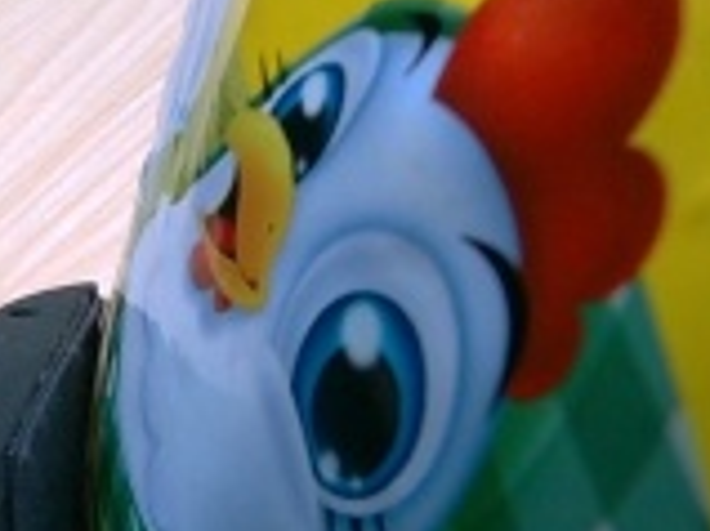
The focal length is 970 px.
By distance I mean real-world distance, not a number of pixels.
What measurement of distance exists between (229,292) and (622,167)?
3.2 cm

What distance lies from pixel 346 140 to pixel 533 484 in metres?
0.026

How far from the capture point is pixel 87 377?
100 mm

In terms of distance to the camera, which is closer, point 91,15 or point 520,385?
point 520,385

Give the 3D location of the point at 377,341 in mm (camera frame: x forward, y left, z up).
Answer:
(64, -1, -5)

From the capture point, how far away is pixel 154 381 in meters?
0.082

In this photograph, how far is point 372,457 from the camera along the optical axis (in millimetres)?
64

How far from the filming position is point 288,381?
69mm

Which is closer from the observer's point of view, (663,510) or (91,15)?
(663,510)

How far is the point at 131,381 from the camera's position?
0.085 meters

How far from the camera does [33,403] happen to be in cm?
8.8

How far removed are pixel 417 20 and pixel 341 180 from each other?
11 mm

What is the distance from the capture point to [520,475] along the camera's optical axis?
5.8 cm

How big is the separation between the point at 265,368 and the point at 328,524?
12 mm

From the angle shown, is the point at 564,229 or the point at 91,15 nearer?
the point at 564,229

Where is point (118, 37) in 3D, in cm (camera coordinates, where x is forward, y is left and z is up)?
(29.9, 7.3, 6.9)

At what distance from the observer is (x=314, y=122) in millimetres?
70

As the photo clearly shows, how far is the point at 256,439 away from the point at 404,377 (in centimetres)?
1.4

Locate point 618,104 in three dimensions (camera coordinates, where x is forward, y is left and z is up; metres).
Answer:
(0.056, -0.014, 0.009)

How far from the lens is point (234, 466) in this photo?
7.2 centimetres

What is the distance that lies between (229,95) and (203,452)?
2.9 centimetres
